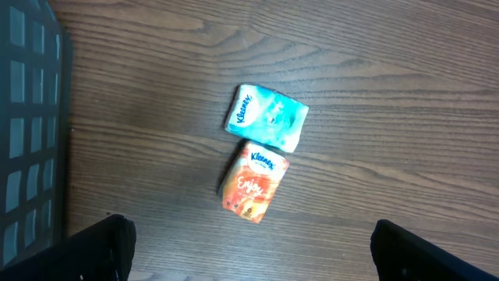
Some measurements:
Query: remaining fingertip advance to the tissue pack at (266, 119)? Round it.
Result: ~17 centimetres
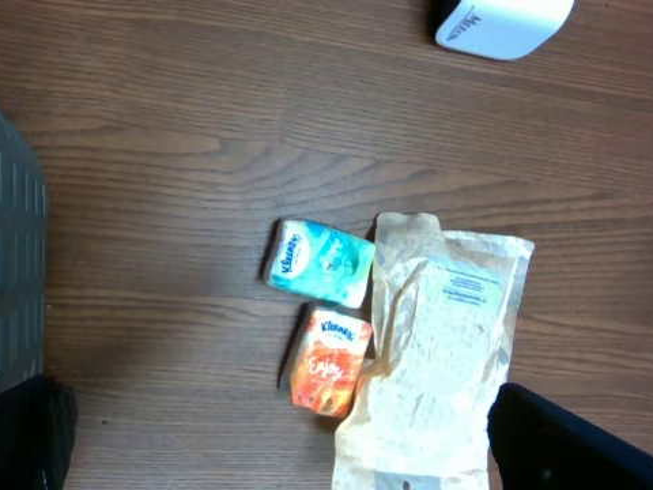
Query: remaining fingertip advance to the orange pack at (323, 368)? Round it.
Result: ~19 centimetres
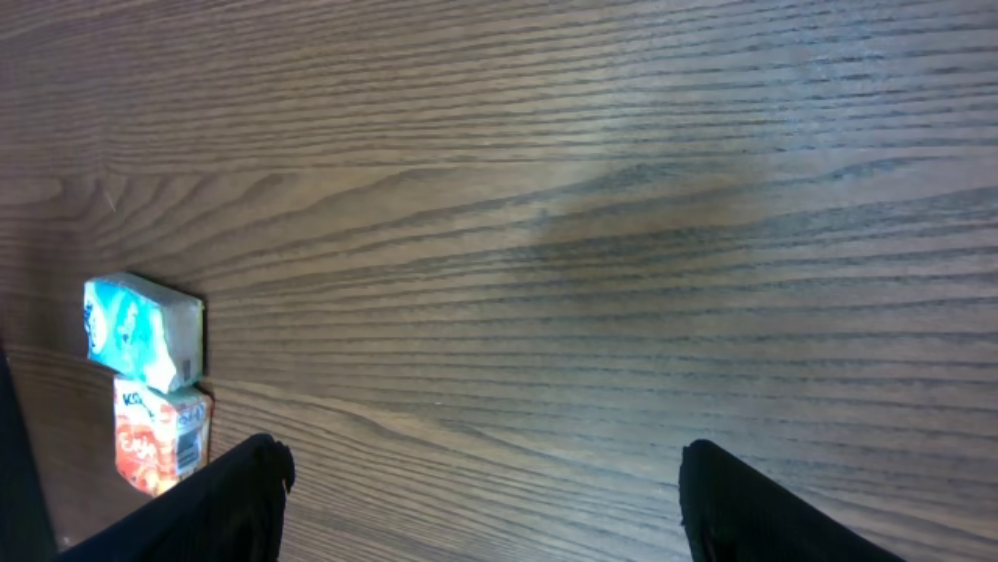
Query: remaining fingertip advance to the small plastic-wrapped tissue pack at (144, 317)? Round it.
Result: ~17 centimetres
